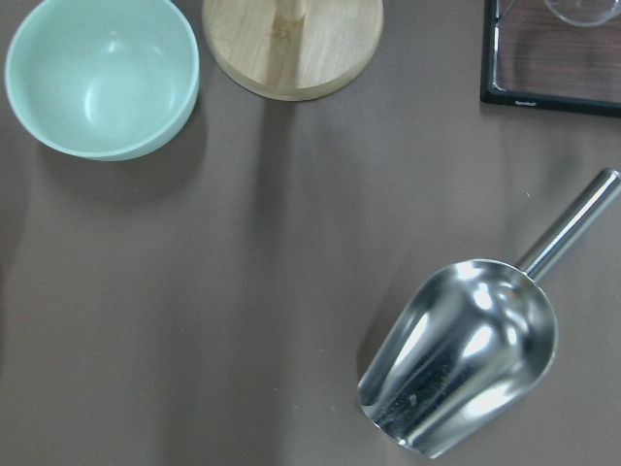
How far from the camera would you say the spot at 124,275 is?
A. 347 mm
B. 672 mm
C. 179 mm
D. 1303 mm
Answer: A
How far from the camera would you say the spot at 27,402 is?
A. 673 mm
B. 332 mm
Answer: B
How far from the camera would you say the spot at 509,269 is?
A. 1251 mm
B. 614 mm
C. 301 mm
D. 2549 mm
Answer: C
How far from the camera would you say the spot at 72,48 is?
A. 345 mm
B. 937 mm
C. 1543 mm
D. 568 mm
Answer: A
